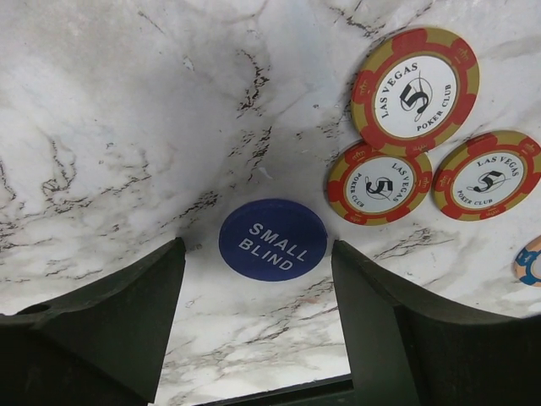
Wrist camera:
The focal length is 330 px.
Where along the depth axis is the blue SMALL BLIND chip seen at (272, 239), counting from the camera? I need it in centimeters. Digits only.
14.5
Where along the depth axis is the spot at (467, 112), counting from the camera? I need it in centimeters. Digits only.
11.0
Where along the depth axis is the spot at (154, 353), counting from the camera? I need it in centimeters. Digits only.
11.2
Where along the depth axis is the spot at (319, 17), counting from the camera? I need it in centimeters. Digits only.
9.4
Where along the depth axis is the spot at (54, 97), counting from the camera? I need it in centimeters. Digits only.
10.8
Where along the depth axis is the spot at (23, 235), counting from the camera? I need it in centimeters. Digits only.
14.7
